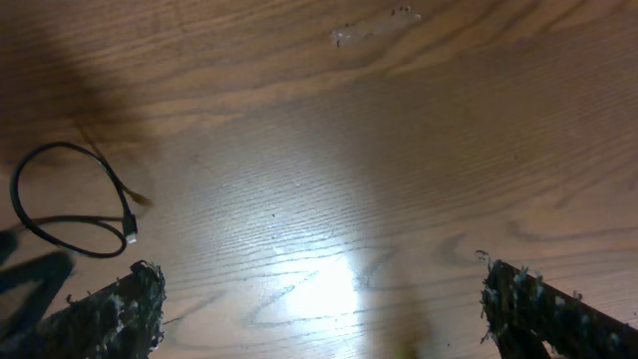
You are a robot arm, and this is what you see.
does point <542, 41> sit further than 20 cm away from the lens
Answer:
Yes.
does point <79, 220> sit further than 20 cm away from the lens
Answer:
Yes.
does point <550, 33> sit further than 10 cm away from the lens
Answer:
Yes.
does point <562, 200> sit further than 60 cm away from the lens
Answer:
No.
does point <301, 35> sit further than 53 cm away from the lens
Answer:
No.
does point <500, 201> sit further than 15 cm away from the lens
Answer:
Yes.
